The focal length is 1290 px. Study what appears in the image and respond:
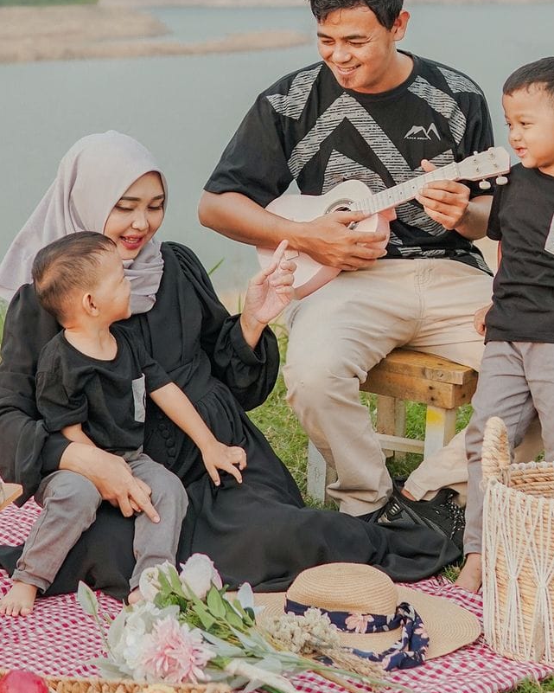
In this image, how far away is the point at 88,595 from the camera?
337 centimetres

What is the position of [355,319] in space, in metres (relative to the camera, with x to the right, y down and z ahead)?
(0.27, -0.09, 4.42)

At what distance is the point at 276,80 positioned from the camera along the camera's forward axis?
184 inches

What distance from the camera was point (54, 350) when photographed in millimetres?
3714

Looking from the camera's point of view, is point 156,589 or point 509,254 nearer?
point 156,589

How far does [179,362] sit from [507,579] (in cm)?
127

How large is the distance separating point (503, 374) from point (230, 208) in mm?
1184

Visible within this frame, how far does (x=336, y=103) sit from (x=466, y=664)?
6.78 feet

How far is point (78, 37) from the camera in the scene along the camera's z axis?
1754cm

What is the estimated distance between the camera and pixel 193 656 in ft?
9.92

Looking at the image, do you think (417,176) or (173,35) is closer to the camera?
(417,176)

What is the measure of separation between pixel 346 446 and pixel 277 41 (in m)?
12.6

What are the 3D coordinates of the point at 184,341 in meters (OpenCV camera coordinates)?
(-0.30, -0.02, 4.13)

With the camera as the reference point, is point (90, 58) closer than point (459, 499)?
No

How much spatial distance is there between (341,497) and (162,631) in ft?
5.18

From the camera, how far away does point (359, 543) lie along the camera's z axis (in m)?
3.99

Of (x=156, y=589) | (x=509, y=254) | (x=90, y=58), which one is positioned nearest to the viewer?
(x=156, y=589)

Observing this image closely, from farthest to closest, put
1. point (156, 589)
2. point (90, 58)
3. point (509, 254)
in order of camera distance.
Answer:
point (90, 58) → point (509, 254) → point (156, 589)

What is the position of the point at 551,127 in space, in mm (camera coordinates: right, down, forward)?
(794, -631, 3711)

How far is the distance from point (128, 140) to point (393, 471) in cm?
182

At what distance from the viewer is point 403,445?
481 centimetres

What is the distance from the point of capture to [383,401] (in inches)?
197

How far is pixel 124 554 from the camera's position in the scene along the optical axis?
3.82 m
